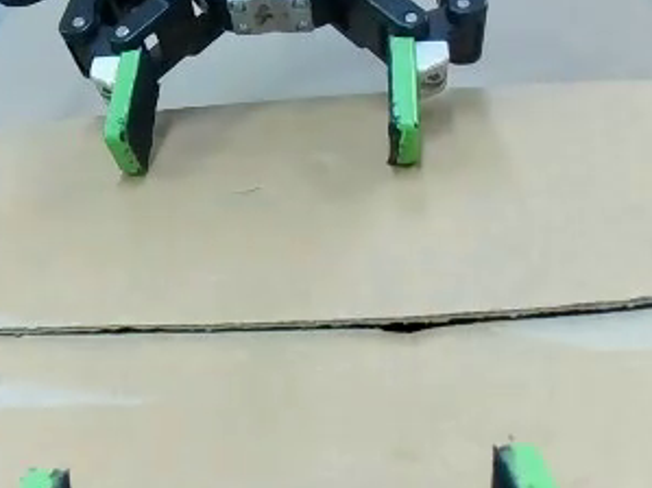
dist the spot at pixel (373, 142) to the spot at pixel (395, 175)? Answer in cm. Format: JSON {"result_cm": 2.1}
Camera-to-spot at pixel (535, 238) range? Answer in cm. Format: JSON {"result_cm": 22.5}
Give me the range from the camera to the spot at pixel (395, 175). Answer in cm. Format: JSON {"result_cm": 25.4}
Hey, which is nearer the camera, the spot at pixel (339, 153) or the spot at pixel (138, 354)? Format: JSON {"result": "spot at pixel (138, 354)"}
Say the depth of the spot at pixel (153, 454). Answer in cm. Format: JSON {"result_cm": 17.8}
